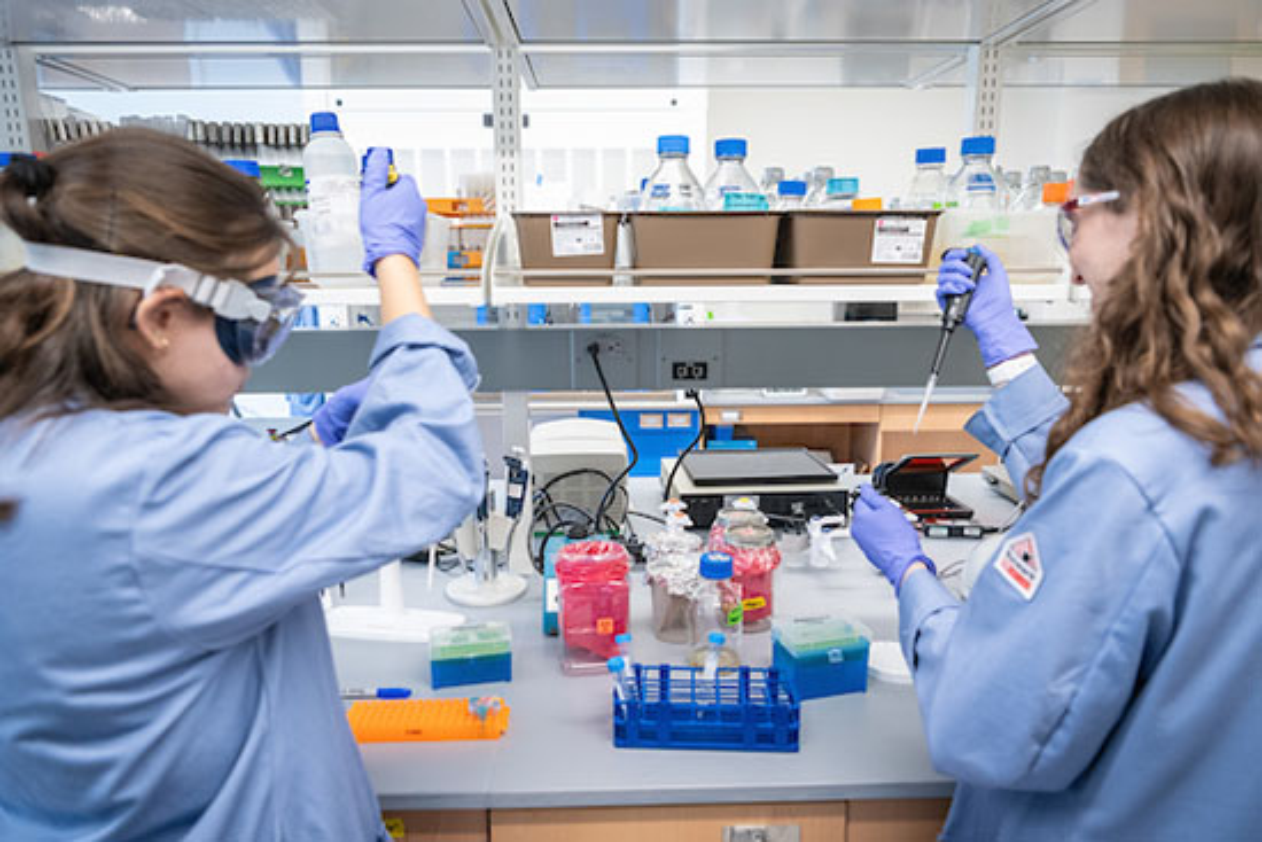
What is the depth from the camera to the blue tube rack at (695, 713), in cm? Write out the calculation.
Edges: (612, 705), (800, 710)
Real span parallel to the image plane: about 24.9 cm
Apparent span = sqrt((800 - 612)^2 + (710 - 705)^2) = 188 px
Focal length: about 730 px
Depth = focal length * real span / apparent span = 730 * 24.9 / 188 = 96.7 cm
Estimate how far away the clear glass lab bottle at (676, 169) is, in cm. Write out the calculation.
Edges: (673, 134), (673, 211)
Real span parallel to the image plane: about 14.6 cm
Apparent span = 211 - 134 = 77 px
Depth = focal length * real span / apparent span = 730 * 14.6 / 77 = 138.4 cm
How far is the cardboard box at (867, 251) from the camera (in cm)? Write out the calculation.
Edges: (781, 246), (932, 246)
Real span parallel to the image plane: about 26.1 cm
Apparent span = 932 - 781 = 151 px
Depth = focal length * real span / apparent span = 730 * 26.1 / 151 = 126.2 cm
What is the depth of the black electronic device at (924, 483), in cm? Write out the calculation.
Edges: (873, 470), (973, 515)
Real span parallel to the image plane: about 26.7 cm
Apparent span = sqrt((973 - 873)^2 + (515 - 470)^2) = 110 px
Depth = focal length * real span / apparent span = 730 * 26.7 / 110 = 177.2 cm
